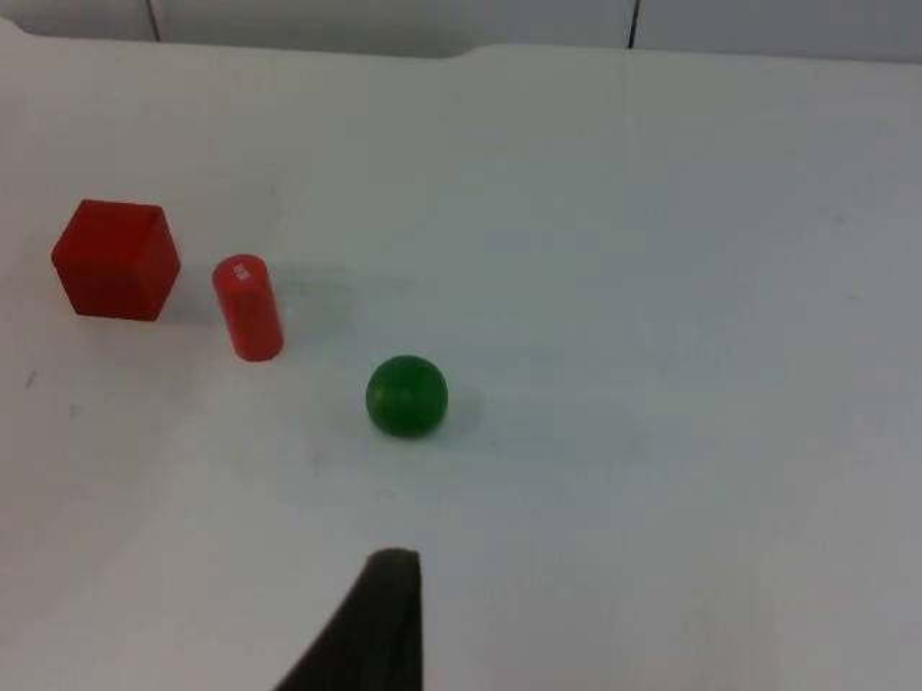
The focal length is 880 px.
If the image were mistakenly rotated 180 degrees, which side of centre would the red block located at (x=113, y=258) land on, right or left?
right
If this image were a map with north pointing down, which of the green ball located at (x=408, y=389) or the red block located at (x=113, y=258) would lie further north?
the green ball
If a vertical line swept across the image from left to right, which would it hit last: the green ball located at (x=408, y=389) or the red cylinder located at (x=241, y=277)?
the green ball
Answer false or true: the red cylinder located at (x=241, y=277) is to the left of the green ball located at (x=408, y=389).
true
